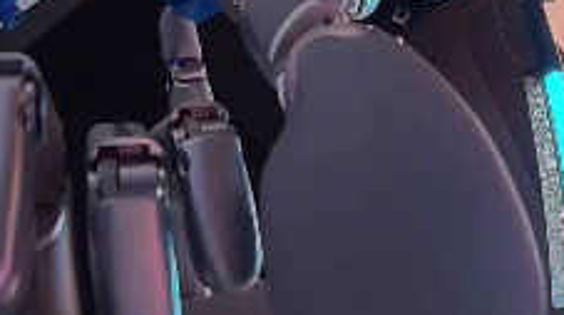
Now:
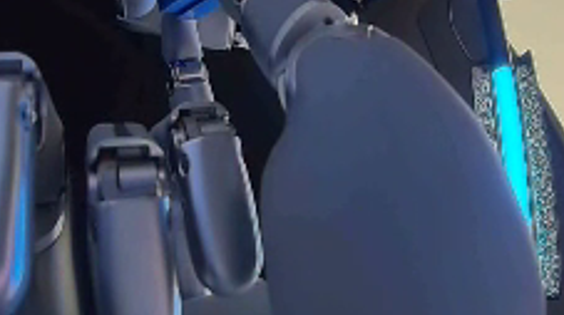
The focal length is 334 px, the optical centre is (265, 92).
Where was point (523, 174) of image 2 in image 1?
out of view
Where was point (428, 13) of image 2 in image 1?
[475, 27]
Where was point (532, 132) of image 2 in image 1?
out of view
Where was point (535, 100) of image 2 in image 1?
out of view
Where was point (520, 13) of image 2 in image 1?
out of view
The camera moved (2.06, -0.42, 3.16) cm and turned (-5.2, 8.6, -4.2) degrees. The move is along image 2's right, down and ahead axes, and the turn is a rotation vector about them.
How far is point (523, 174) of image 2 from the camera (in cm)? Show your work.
Match in image 1: out of view, so can't triangulate
Depth by eye: about 48.0 cm
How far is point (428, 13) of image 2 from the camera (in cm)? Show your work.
Match in image 1: (475, 27)
Lens distortion: too large to triangulate
Depth by eye: about 234.6 cm
